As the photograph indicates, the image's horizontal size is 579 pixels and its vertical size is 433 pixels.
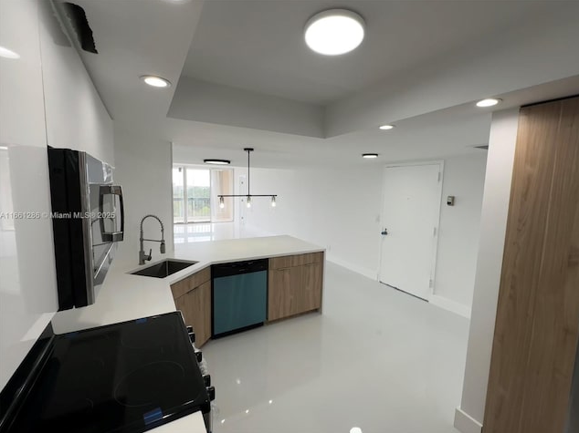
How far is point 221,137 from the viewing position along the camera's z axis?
102 inches

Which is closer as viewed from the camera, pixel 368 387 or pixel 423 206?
pixel 368 387

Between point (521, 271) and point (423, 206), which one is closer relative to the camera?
point (521, 271)

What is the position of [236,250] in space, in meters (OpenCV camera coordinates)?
(-0.63, 0.41, 3.20)

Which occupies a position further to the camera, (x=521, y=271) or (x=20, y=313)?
(x=521, y=271)

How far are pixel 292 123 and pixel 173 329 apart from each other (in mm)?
1771

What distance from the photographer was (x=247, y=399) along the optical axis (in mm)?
2110

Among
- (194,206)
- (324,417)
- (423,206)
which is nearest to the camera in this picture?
(324,417)

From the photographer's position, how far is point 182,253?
115 inches

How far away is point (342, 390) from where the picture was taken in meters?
2.22

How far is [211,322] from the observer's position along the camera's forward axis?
2.81 meters

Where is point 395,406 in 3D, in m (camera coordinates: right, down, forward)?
(0.83, 1.48, 2.07)

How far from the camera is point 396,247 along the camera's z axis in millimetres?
4537

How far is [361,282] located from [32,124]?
485 centimetres

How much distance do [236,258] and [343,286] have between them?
2.45 metres

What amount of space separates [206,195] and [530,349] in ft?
36.4

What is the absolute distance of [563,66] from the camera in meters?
1.07

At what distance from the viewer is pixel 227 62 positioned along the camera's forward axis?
63.7 inches

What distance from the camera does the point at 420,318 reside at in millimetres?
3517

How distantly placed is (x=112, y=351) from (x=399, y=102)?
2090mm

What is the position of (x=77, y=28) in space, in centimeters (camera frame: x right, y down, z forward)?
(-72, -64, 90)

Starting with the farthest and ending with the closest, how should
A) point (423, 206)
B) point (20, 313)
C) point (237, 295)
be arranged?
point (423, 206) → point (237, 295) → point (20, 313)

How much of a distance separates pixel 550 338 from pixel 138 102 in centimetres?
274
